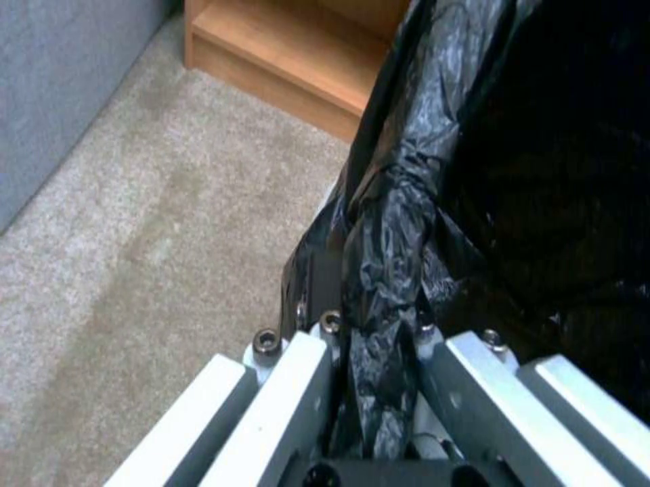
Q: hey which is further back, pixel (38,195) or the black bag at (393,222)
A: pixel (38,195)
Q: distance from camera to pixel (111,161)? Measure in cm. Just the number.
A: 45.1
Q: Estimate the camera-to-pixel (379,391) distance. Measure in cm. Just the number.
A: 9.1
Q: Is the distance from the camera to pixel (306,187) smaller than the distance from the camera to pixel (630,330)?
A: no
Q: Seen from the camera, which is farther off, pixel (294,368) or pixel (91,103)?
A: pixel (91,103)
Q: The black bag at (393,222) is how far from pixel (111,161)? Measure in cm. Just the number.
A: 47.4
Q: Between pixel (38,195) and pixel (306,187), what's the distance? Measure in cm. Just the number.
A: 35.2
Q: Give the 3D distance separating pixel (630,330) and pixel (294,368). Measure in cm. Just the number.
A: 18.7
